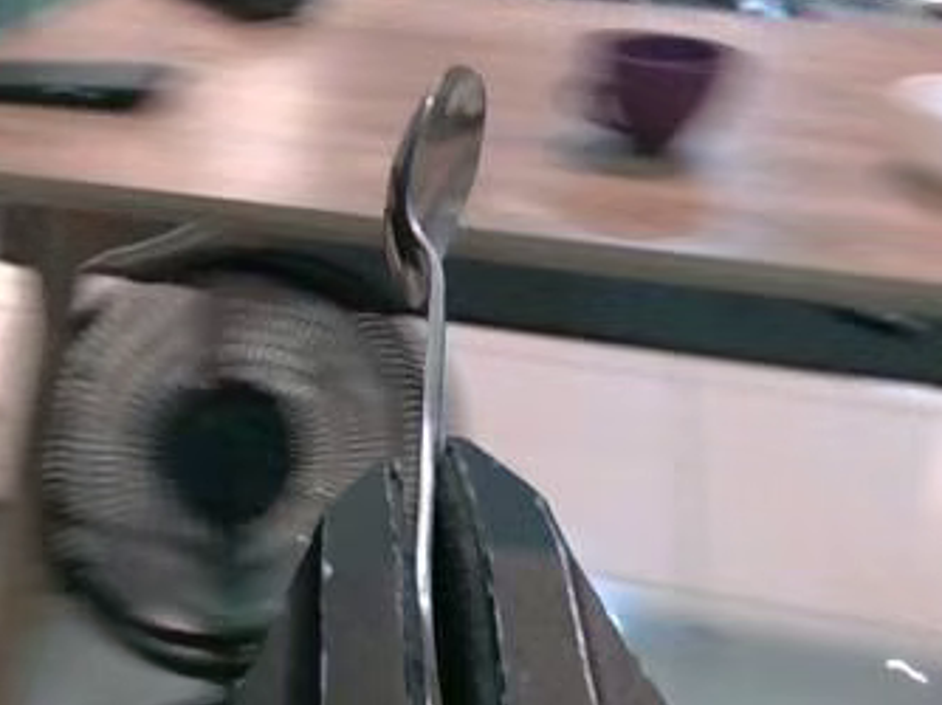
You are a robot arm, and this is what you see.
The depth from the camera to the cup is 0.743 m.
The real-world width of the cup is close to 0.083 m.
